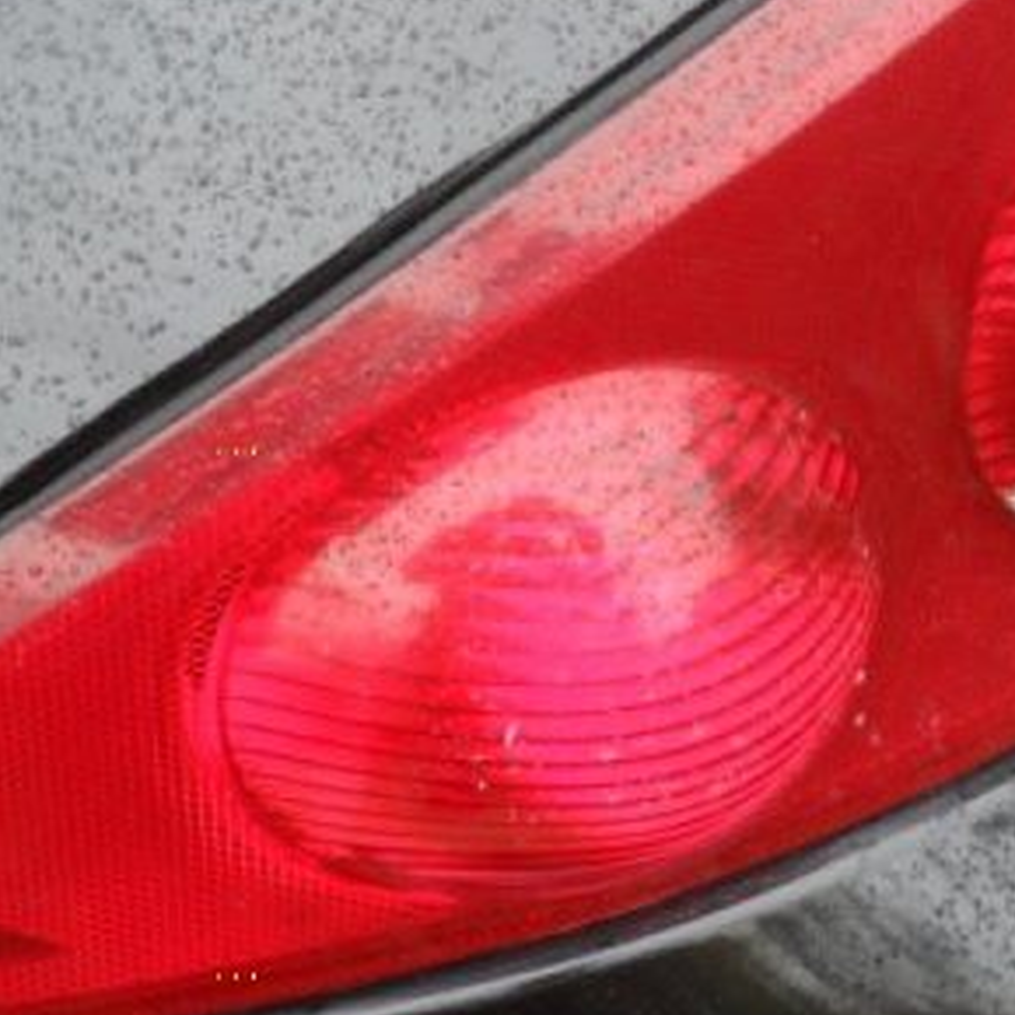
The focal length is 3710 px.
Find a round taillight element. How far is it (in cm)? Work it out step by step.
Pixel: (554, 635)
Endpoints: (232, 761), (855, 516)
Apparent size = √((855 − 232)² + (761 − 516)²) = 669 px
Real size ≈ 12.9 cm
Distance = focal length × real size / apparent size = 3710 × 12.9 / 669 = 71.5 cm
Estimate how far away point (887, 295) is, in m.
0.72
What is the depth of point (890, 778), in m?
0.76
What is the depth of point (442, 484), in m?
0.70
